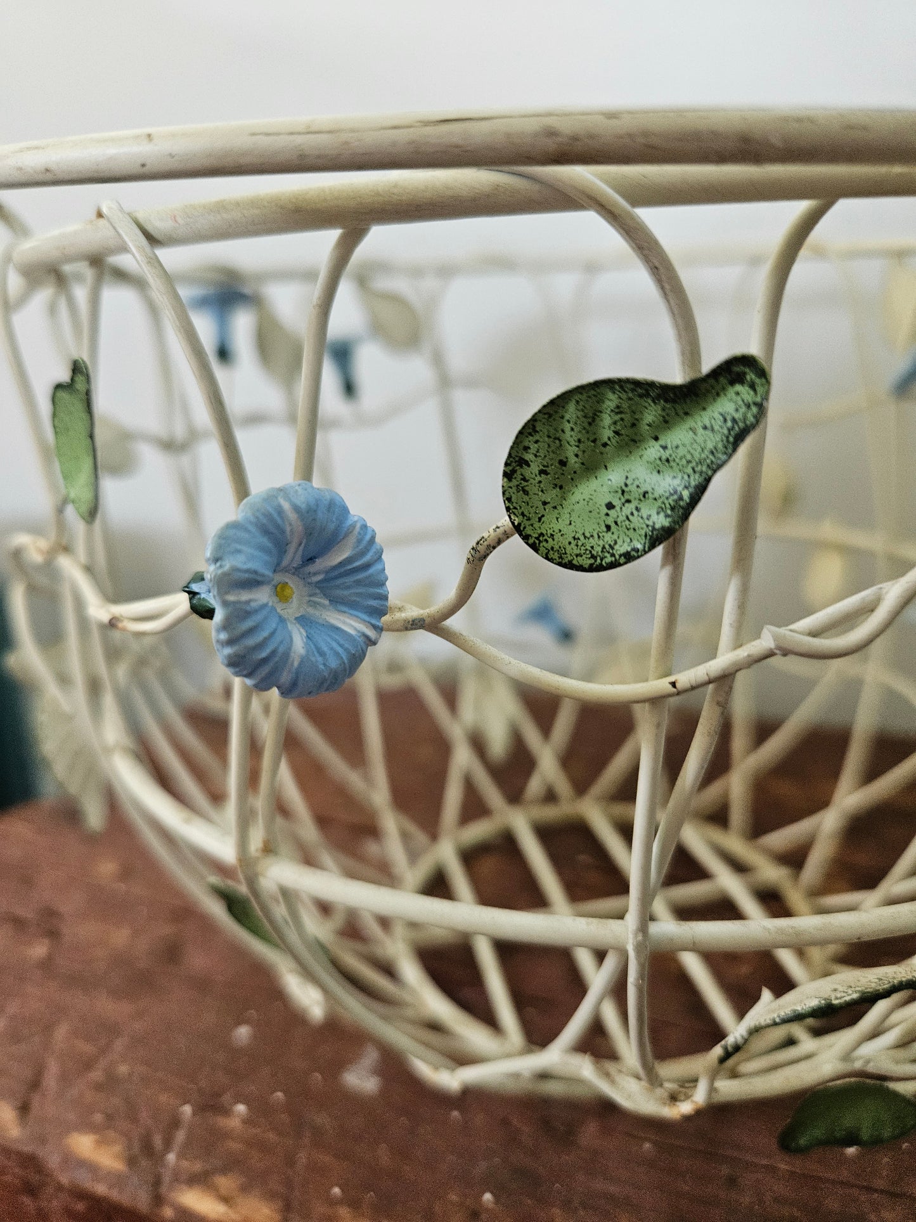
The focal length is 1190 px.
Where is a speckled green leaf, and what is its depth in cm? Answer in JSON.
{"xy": [627, 461], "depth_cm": 17.0}
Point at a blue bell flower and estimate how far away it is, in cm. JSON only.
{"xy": [295, 590], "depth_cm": 17.8}
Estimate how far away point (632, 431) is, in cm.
17.0
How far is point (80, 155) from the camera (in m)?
0.175
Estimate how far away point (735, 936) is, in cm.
20.7
